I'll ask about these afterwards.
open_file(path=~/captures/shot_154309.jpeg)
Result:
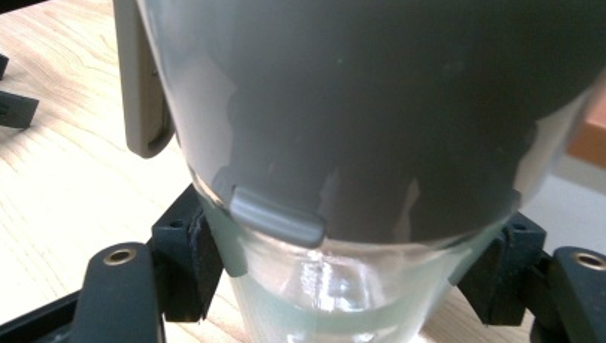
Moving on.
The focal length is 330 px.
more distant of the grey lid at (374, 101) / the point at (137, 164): point at (137, 164)
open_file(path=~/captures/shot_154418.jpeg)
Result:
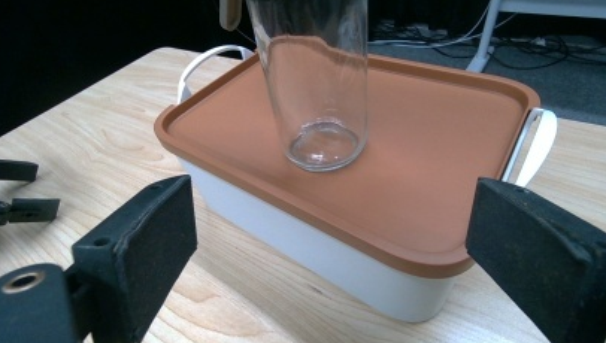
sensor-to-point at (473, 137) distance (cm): 21.4
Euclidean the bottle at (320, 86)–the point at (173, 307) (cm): 20.7
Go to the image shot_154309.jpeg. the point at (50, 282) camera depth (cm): 16.2
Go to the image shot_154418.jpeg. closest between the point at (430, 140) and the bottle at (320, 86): bottle at (320, 86)
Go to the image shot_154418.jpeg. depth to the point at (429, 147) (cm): 21.3
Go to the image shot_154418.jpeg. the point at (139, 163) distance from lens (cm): 39.6
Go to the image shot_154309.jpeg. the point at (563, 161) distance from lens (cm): 10.5
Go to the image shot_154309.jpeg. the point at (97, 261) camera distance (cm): 6.3
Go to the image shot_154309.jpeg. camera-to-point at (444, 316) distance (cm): 14.9
